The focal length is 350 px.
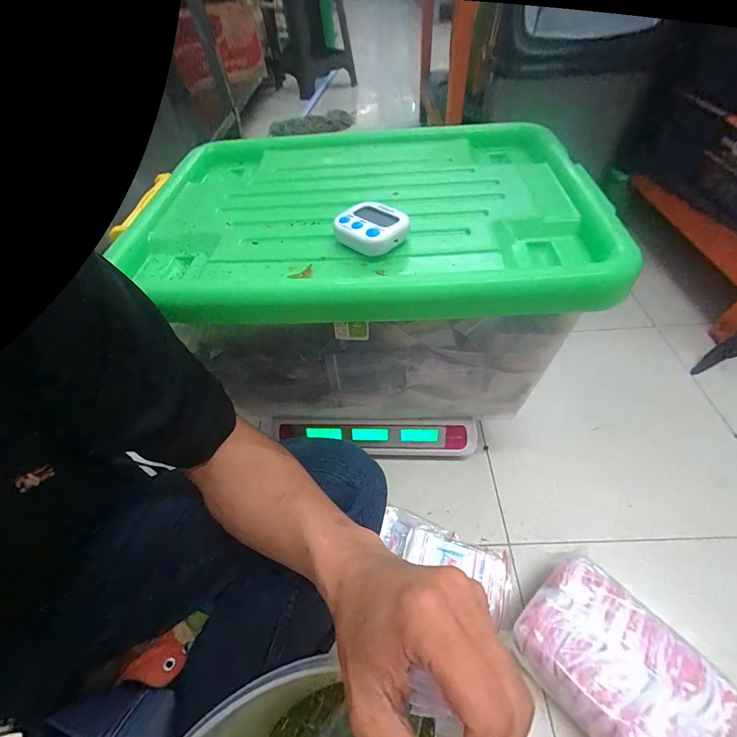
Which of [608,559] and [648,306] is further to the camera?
[648,306]

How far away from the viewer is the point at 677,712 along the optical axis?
0.336m

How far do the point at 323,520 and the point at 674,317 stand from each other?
33.70 inches

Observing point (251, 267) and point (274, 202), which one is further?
point (274, 202)

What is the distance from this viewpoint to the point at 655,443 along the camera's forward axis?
22.62 inches

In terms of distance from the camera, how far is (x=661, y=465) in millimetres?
555

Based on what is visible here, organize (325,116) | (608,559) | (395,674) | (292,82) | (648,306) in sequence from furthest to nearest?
(292,82) > (325,116) > (648,306) > (608,559) > (395,674)

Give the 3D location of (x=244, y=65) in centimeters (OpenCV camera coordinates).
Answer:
(-49.0, -119.2, 139.5)

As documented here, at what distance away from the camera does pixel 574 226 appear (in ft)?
1.177

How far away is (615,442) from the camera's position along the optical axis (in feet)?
1.921

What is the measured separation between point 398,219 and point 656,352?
0.631m

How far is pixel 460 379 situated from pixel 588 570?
26.8 cm

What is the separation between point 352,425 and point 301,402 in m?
0.097

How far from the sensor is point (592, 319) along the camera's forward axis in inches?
28.50

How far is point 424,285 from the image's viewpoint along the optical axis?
1.005 feet

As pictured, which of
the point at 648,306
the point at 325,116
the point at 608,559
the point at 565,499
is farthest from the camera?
the point at 325,116

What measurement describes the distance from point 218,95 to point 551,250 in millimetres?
1700

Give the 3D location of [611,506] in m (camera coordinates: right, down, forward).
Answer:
(0.365, 0.208, 0.532)

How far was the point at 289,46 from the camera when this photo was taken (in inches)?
76.52

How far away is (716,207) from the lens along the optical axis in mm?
670

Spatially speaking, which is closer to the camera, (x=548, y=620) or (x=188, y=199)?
(x=548, y=620)

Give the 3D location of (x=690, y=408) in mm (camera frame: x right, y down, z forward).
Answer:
(550, 68, 605)

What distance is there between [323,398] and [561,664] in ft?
1.267
